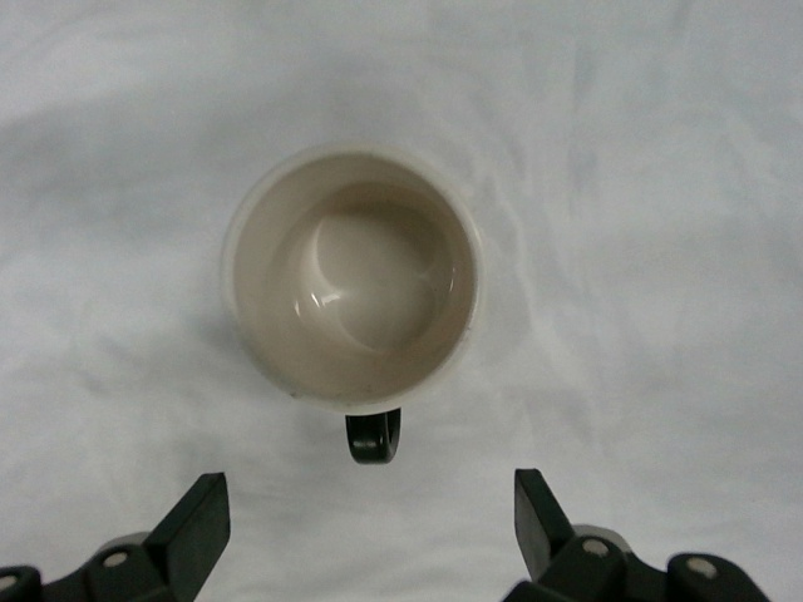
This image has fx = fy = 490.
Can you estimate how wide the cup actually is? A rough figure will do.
Close to 121 millimetres.
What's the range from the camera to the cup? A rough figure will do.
234 millimetres, roughly.
